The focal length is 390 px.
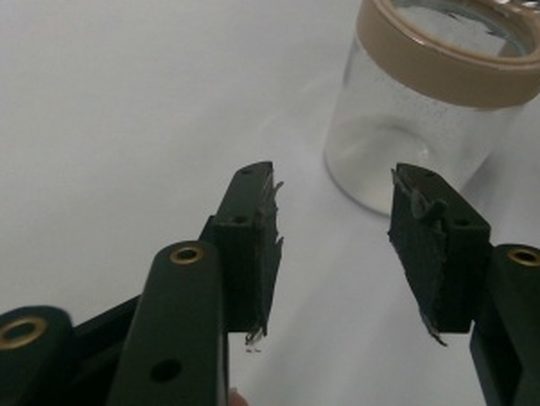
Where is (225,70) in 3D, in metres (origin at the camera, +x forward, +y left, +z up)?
(0.258, 0.028, 0.086)

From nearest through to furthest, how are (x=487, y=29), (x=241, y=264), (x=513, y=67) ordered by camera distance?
1. (x=241, y=264)
2. (x=513, y=67)
3. (x=487, y=29)

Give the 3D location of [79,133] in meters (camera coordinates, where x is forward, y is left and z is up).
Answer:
(0.215, 0.099, 0.036)

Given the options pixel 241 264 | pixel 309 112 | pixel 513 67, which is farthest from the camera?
pixel 309 112

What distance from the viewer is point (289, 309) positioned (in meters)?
0.165

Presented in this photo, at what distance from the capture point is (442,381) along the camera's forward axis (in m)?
0.151

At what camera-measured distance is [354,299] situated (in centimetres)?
17.0

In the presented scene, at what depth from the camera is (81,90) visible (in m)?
0.235

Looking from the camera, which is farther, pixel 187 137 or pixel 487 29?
pixel 187 137

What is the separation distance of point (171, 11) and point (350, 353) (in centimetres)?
26.5

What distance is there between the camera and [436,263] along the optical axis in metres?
0.077

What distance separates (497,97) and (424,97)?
0.99 inches

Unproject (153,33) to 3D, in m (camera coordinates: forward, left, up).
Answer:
(0.275, 0.079, 0.116)

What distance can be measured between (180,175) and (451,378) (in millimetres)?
156

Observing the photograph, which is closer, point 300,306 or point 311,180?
point 300,306

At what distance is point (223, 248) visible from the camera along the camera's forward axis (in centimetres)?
8.3

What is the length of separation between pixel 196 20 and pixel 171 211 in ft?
0.551

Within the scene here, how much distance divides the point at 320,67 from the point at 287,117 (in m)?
0.060

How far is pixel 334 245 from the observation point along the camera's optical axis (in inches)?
7.31

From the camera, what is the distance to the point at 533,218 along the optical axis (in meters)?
0.206

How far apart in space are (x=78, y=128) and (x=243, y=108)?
0.294 ft

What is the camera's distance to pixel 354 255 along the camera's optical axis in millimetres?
183

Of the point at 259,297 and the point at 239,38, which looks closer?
the point at 259,297
